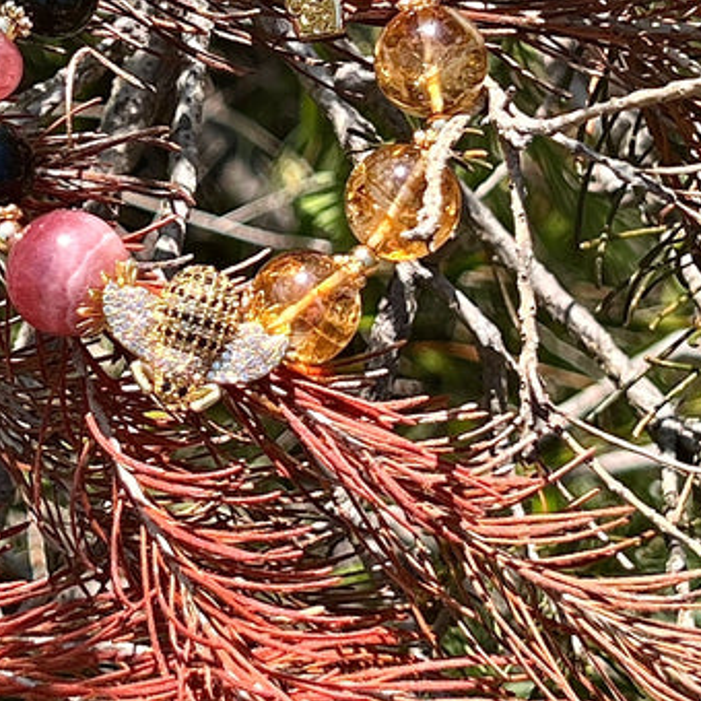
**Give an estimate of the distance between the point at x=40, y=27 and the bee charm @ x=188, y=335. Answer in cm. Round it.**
5 cm or so.

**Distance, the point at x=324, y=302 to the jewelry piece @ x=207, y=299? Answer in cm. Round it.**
2 cm or so.

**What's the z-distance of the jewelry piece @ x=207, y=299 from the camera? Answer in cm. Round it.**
Looks like 26 cm.

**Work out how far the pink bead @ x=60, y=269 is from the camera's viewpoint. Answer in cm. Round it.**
Approximately 26 cm.

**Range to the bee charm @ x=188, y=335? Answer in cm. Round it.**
26 cm, roughly.

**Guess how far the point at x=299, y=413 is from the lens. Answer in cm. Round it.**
The depth is 26 cm.

